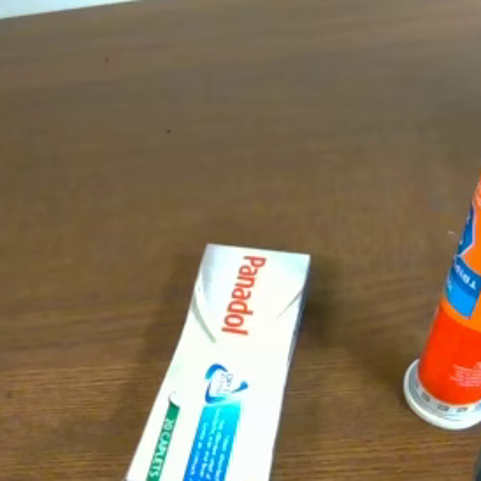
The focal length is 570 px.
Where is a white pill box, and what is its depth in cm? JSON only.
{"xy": [201, 467], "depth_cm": 20.3}
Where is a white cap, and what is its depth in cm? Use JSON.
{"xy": [453, 416], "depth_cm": 22.7}
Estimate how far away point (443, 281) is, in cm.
28.1
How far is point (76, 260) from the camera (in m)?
0.32
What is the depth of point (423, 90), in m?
0.40
